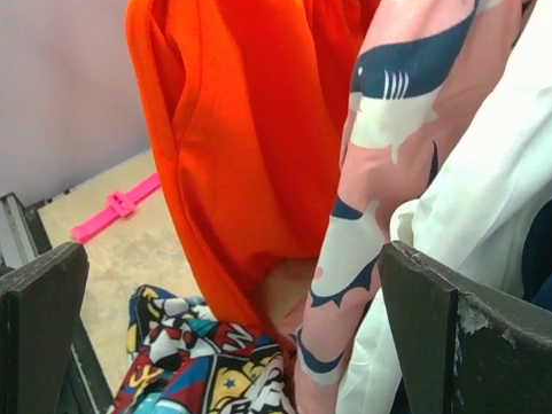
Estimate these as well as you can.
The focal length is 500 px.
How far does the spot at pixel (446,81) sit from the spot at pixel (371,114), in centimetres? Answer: 3.8 cm
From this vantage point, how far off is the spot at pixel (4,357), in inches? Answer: 3.7 in
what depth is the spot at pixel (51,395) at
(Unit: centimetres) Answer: 11.8 cm
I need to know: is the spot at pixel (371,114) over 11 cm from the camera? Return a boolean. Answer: true
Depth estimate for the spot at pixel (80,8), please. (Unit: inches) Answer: 25.3 in
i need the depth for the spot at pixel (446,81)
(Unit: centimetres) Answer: 21.9 cm
